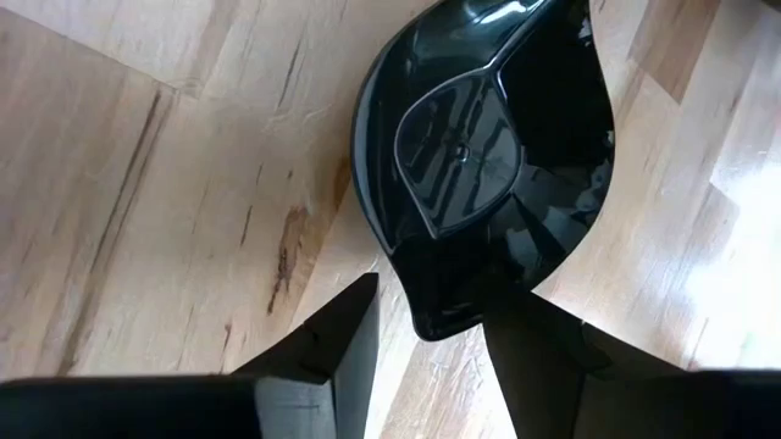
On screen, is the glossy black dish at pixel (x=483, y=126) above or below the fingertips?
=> above
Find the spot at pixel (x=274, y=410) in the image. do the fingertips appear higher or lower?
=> higher
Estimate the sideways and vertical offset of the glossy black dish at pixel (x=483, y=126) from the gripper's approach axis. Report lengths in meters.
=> 0.013 m to the right, then 0.041 m up
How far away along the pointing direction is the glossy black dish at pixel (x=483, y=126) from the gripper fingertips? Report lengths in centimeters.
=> 1.7 cm
